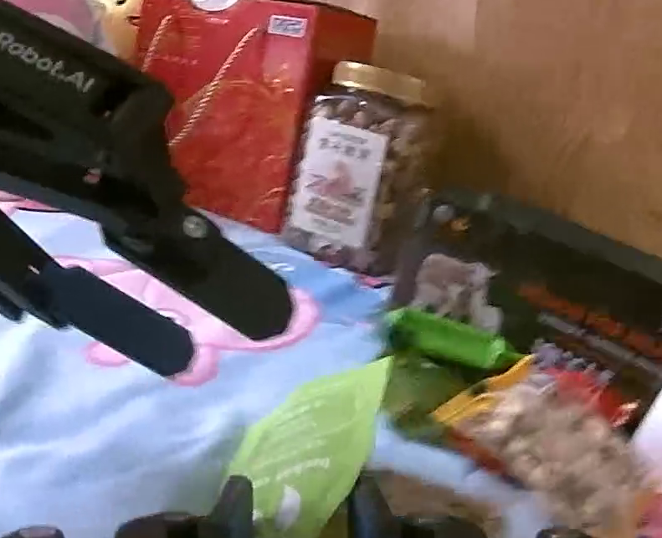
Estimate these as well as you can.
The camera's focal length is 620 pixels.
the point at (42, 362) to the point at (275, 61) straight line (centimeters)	30.9
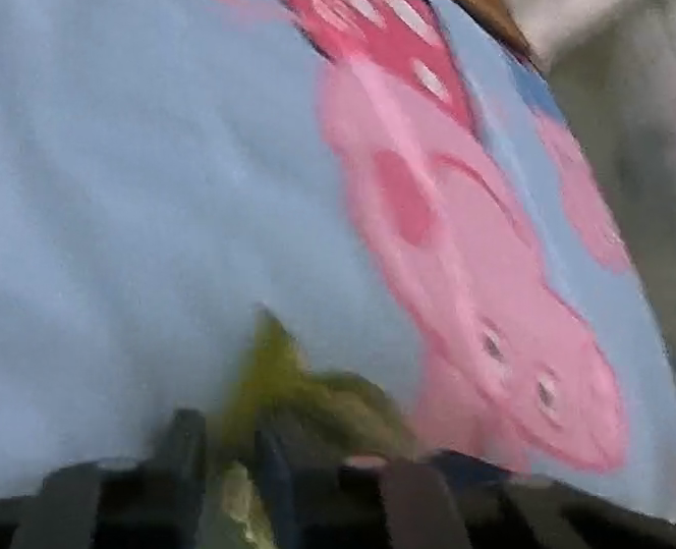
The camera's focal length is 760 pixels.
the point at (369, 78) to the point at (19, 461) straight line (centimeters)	25.4
